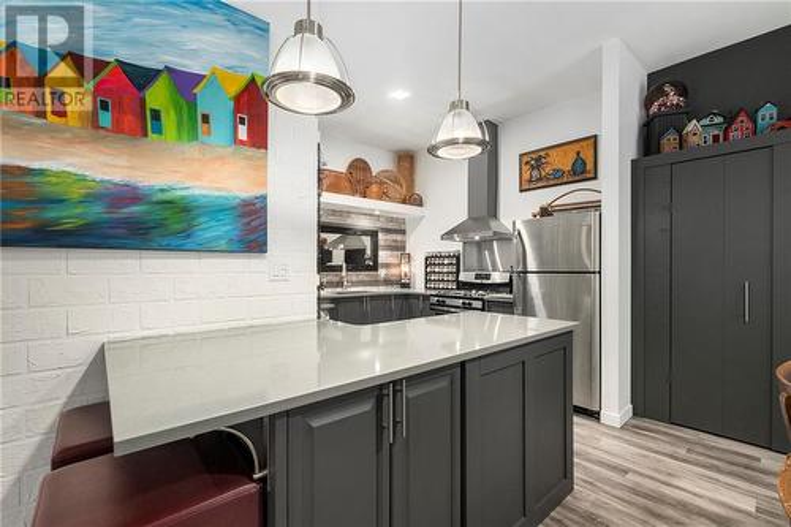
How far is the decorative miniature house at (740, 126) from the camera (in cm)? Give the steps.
Edges: (741, 109), (740, 139)
Actual size ≈ 22.4 cm
Apparent size = √((741 − 740)² + (139 − 109)²) = 30 px
Focal length ≈ 370 px
Depth = focal length × actual size / apparent size = 370 × 22.4 / 30 = 276.3 cm
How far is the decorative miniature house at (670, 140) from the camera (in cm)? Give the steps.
Edges: (670, 128), (670, 152)
Actual size ≈ 19.5 cm
Apparent size = 152 − 128 = 24 px
Depth = focal length × actual size / apparent size = 370 × 19.5 / 24 = 300.6 cm
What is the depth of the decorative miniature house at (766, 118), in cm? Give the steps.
Edges: (766, 102), (766, 131)
Actual size ≈ 21.3 cm
Apparent size = 131 − 102 = 29 px
Depth = focal length × actual size / apparent size = 370 × 21.3 / 29 = 271.8 cm
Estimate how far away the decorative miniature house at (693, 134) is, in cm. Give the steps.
Edges: (693, 119), (692, 147)
Actual size ≈ 22.9 cm
Apparent size = √((693 − 692)² + (147 − 119)²) = 28 px
Depth = focal length × actual size / apparent size = 370 × 22.9 / 28 = 302.6 cm
